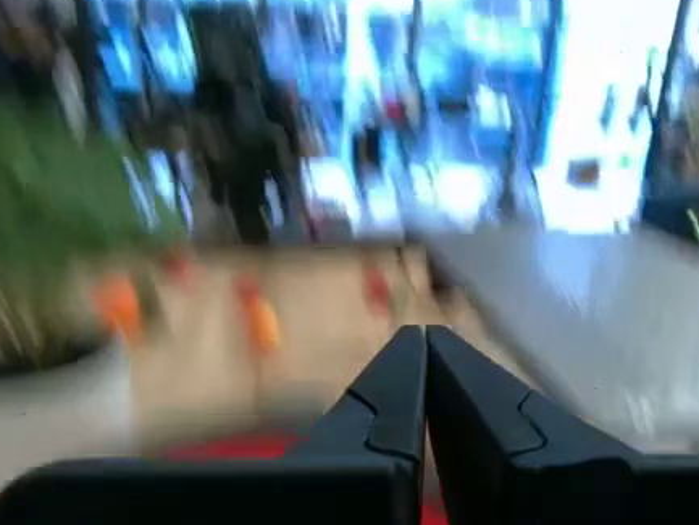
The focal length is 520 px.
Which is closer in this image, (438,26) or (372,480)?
(372,480)

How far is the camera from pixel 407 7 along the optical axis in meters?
3.277

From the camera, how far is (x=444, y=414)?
0.084 meters

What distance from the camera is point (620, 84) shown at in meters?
3.404

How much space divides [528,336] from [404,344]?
0.208m

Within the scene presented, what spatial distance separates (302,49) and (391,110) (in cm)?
66.9

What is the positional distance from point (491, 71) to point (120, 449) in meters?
3.532

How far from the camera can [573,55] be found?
3.361m

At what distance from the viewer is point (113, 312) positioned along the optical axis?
575mm

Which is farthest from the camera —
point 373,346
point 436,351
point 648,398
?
point 373,346

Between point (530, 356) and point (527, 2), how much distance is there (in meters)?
3.641

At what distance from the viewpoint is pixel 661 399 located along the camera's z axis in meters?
0.223

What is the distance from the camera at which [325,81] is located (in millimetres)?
3361

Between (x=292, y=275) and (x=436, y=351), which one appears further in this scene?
(x=292, y=275)

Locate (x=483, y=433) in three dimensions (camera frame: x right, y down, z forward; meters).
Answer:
(0.017, 0.022, 0.065)

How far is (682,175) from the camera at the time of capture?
3518 millimetres

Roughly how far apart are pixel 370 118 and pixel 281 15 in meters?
0.817

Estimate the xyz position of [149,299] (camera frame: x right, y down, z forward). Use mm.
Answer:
(-241, 45, 657)

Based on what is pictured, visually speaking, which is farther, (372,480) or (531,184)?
(531,184)

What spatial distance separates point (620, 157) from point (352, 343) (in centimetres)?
361.5

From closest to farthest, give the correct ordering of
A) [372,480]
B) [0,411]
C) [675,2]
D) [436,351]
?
[372,480]
[436,351]
[0,411]
[675,2]

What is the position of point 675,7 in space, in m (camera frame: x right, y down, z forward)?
(2.129, -1.667, 3.274)

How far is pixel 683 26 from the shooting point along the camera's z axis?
129.08 inches
